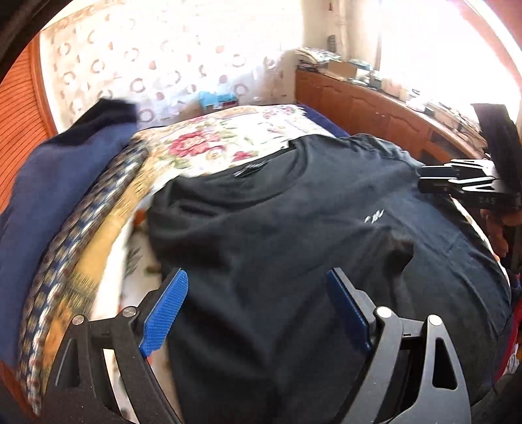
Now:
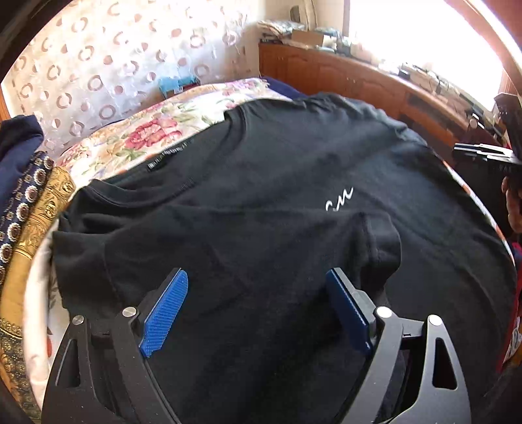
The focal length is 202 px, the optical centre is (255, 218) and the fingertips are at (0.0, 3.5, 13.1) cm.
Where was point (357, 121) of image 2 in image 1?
[387, 160]
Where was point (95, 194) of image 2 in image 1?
[188, 187]
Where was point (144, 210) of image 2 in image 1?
[237, 206]
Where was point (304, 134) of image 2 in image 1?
[350, 167]
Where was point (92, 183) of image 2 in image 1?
[178, 177]
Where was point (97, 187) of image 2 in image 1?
[188, 181]
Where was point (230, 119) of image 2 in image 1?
[296, 149]
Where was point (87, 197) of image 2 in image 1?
[180, 187]
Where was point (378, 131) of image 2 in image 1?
[403, 170]
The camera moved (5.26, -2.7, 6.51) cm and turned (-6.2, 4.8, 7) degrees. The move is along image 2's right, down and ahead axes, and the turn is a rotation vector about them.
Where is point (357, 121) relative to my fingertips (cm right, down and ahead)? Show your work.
Match in image 1: (387, 160)
Lens distortion: too large to triangulate
Estimated depth ≈ 23.4 cm
Right of the camera ≈ 14.3 cm
Down from the camera ≈ -13.8 cm
From the fingertips = (right, down, depth) - fingertips = (14.3, -13.8, 23.4) - (0.0, 3.5, 13.1) = (14.3, -17.3, 10.3) cm
Is that point where the fingertips would close? no
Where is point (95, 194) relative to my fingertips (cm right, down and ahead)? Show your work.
Match in image 1: (188, 187)
Lens distortion: too large to triangulate
Estimated depth ≈ 14.9 cm
Right of the camera ≈ -15.6 cm
Down from the camera ≈ -2.3 cm
From the fingertips = (right, down, depth) - fingertips = (-15.6, -2.3, 14.9) - (0.0, 3.5, 13.1) = (-15.6, -5.8, 1.8) cm
Is that point where the fingertips would close? no
